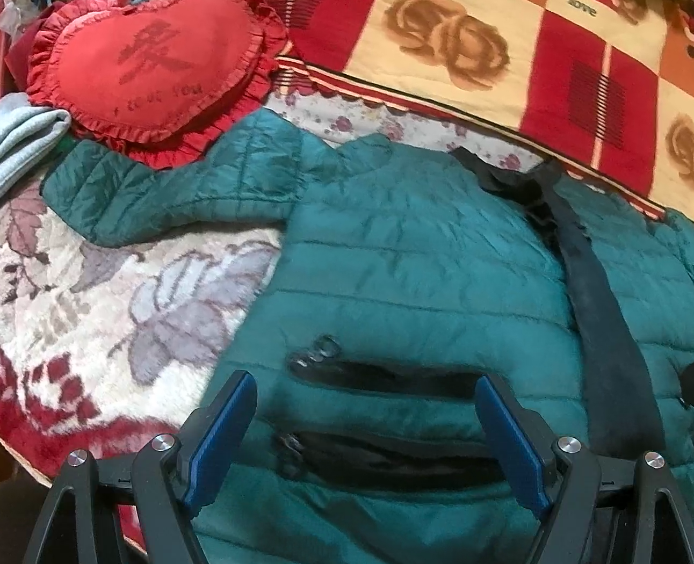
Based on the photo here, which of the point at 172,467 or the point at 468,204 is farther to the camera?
the point at 468,204

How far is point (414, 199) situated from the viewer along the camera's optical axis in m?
0.28

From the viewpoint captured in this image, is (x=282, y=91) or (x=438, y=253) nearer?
(x=438, y=253)

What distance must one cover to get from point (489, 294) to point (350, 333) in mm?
90

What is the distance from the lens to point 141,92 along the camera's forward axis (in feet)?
1.14

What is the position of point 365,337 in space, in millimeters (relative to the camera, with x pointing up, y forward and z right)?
(-30, 180, 10)

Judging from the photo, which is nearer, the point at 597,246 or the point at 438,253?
the point at 438,253

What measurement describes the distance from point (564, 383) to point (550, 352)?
0.069ft

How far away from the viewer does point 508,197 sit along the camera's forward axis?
0.987 feet

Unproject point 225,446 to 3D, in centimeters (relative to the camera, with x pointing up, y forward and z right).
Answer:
(-4.7, 8.4, -3.6)

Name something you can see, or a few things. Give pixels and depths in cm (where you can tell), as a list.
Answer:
- green quilted puffer jacket [412,266]: 21.5 cm
- red heart-shaped pillow [150,67]: 34.4 cm
- floral bedspread [74,309]

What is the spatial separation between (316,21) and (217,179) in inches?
13.71

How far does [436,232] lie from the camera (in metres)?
0.24

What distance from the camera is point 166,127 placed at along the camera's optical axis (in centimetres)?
39.1

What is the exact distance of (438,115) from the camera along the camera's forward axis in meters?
0.42

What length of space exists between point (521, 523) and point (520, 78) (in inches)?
21.27

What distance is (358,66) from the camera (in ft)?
1.38

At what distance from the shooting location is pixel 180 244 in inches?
11.55
